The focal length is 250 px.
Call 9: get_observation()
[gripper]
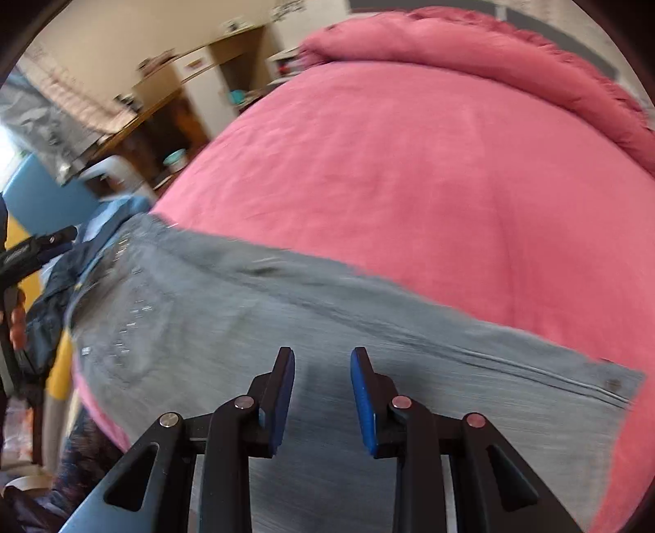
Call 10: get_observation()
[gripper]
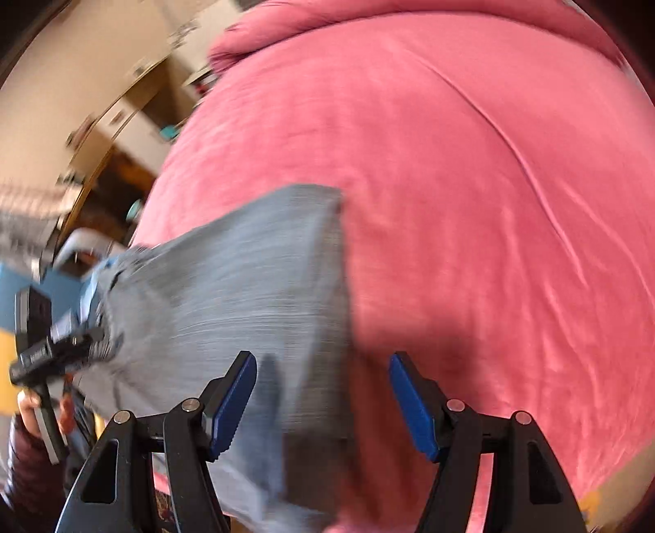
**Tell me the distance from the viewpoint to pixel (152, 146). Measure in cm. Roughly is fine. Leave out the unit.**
107

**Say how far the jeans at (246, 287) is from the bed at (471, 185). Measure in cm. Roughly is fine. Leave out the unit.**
18

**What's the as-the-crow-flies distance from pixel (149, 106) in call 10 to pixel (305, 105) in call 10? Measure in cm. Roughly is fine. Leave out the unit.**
212

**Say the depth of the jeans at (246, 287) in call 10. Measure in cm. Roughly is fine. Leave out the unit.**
17

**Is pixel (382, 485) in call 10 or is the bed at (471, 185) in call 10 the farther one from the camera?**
bed at (471, 185) in call 10

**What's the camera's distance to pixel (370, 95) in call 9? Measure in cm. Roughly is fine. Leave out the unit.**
37

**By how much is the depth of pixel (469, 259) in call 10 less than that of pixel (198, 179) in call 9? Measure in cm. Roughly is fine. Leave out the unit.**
20

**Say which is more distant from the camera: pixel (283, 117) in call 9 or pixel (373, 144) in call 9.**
pixel (283, 117) in call 9

